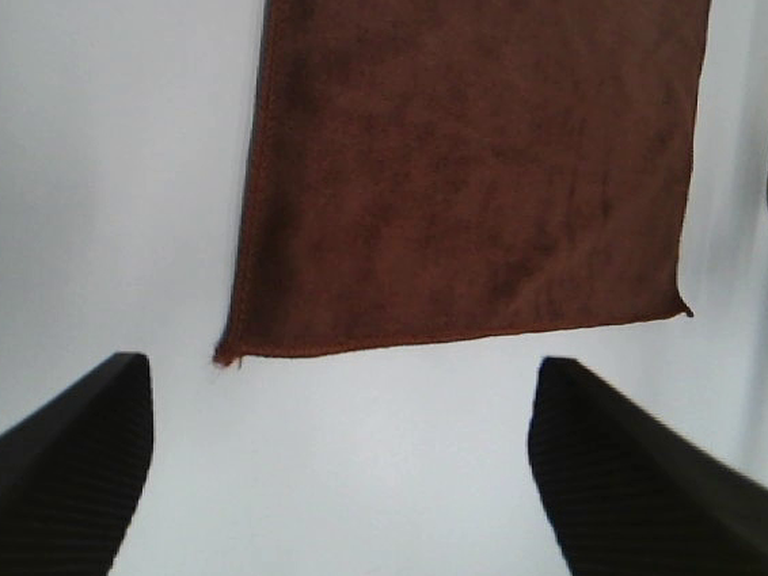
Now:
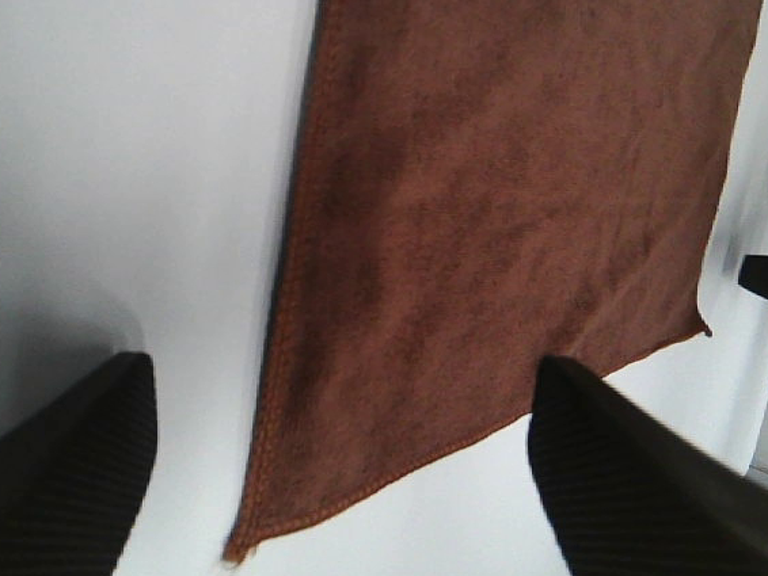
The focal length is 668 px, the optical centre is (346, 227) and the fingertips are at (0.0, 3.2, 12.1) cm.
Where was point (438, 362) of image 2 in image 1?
[396, 254]
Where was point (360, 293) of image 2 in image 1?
[320, 172]
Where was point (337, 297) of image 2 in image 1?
[300, 169]
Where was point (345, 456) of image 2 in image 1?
[315, 306]
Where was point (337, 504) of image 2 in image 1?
[310, 349]
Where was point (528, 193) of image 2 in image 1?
[472, 130]
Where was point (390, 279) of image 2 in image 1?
[346, 169]
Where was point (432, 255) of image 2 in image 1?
[383, 160]
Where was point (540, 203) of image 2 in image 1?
[485, 143]
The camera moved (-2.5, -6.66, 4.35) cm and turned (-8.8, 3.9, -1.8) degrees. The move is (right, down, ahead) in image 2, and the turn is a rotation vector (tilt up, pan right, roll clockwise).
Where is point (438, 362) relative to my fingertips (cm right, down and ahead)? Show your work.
In image 1: (396, 254)
Lens distortion: small
Without the rotation = (396, 254) rotated by (8.8, -3.9, 1.8) degrees = (351, 152)
Disparity in y = 152 - 362 = -210 px
Pixels from centre = 152 - 227 = -75 px
Depth = (focal length * move down - pixels from centre * move ahead) / disparity = (668 * (-6.66) - (-75) * 4.35) / (-210) = (-4448.88 - (-326.25)) / (-210) = -4122.63 / (-210) = 19.6 cm
Right of the camera = (x - centre x) * depth / focal length = (438 - 346) * 19.6 / 668 = 2.7 cm
Down from the camera = (y - centre y) * depth / focal length = (362 - 227) * 19.6 / 668 = 4.0 cm
From the fingertips = (right, down, depth) - fingertips = (2.7, 4.0, 19.6) - (0.0, 3.2, 12.1) = (2.7, 0.8, 7.5) cm
Would the fingertips close on that exact spot? no
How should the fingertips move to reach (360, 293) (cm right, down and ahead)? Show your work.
In image 1: (320, 172)
Lens distortion: small
Without the rotation = (320, 172) rotated by (8.8, -3.9, 1.8) degrees = (276, 64)
Disparity in y = 64 - 293 = -229 px
Pixels from centre = 64 - 227 = -163 px
Depth = (focal length * move down - pixels from centre * move ahead) / disparity = (668 * (-6.66) - (-163) * 4.35) / (-229) = (-4448.88 - (-709.05)) / (-229) = -3739.83 / (-229) = 16.3 cm
Right of the camera = (x - centre x) * depth / focal length = (360 - 346) * 16.3 / 668 = 0.3 cm
Down from the camera = (y - centre y) * depth / focal length = (293 - 227) * 16.3 / 668 = 1.6 cm
From the fingertips = (right, down, depth) - fingertips = (0.3, 1.6, 16.3) - (0.0, 3.2, 12.1) = (0.3, -1.6, 4.2) cm
Would the fingertips close on that exact spot? no
